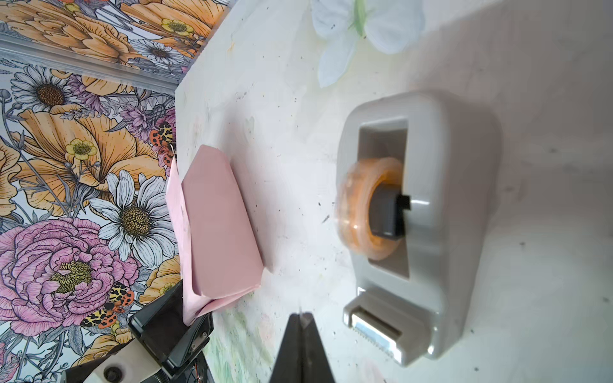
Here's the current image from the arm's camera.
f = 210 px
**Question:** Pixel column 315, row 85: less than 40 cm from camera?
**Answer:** Yep

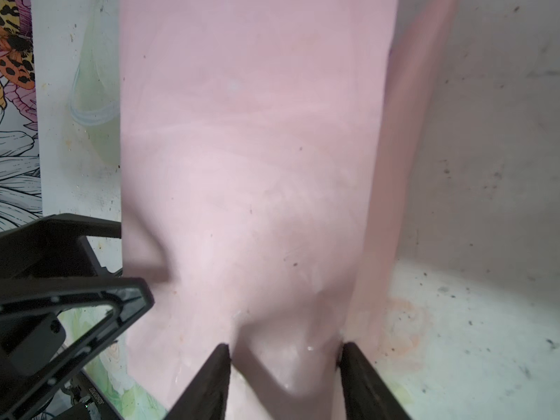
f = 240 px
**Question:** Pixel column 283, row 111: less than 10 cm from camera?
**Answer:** Yep

